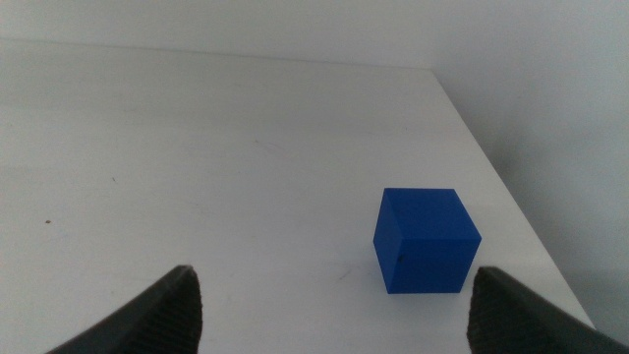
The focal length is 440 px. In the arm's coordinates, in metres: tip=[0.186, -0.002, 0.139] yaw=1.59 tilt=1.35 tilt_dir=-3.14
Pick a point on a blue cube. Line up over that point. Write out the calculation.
Blue cube: pixel (427, 237)
Where the gripper would land: below the picture
Offset right in the picture ≈ 0.068 m
Offset up in the picture ≈ 0.126 m
Picture right, in the arm's axes = (cos(yaw), sin(yaw)) = (cos(1.59), sin(1.59)) = (-0.019, 1.000)
Picture up, in the arm's axes = (-sin(yaw), cos(yaw)) = (-1.000, -0.019)
Move = offset right · picture right + offset up · picture up = 0.068 · (-0.019, 1.000) + 0.126 · (-1.000, -0.019) = (-0.127, 0.066) m
Goal = tip + move = (0.186, -0.002) + (-0.127, 0.066) = (0.059, 0.064) m
Distance to move = √((-0.127)² + 0.066²) = 0.143 m
Lined up to begin with (within 0.02 m)? 0.143 ≥ 0.02, so no
